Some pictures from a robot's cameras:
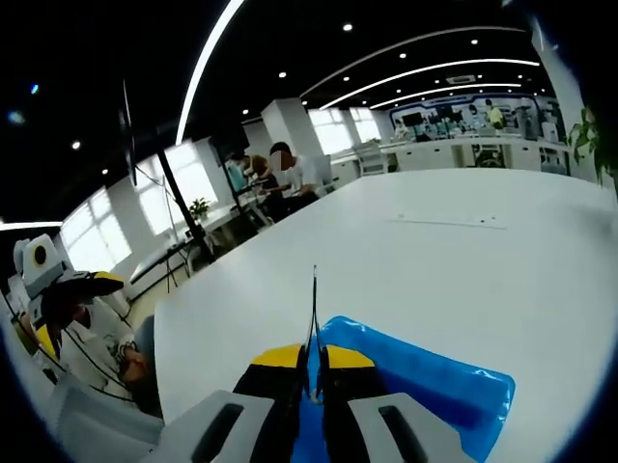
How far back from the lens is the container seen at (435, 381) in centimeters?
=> 10.8 cm
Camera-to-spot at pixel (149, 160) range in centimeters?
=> 293.5 cm
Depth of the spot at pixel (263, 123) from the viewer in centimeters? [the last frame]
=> 423.7 cm
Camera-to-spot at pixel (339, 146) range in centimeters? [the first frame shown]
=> 537.7 cm
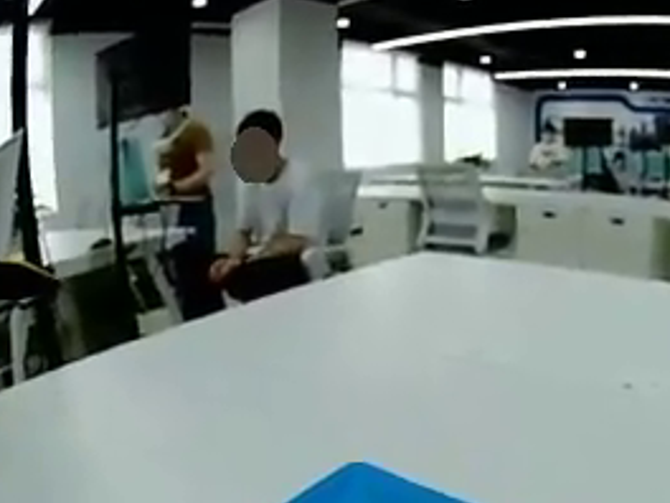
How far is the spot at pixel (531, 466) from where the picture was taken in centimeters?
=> 39.3 cm
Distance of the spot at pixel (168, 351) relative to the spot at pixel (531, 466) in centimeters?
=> 54.3 cm
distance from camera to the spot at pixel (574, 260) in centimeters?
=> 258.2 cm
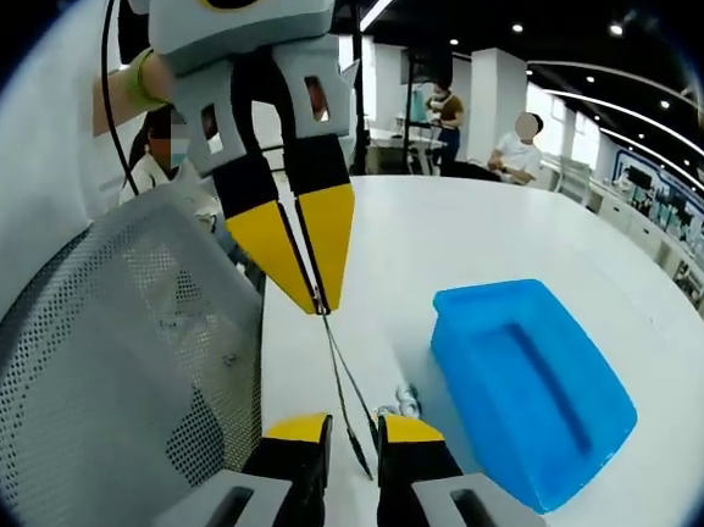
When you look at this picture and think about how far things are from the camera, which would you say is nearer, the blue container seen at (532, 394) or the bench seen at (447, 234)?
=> the blue container
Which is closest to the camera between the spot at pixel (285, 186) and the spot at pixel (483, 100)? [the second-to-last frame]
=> the spot at pixel (285, 186)
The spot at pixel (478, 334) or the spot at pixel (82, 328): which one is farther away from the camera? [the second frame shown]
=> the spot at pixel (82, 328)
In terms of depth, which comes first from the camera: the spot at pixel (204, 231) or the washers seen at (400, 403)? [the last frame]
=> the washers seen at (400, 403)
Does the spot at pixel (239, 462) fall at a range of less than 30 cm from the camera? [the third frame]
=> yes
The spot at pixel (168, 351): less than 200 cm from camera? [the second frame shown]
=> yes
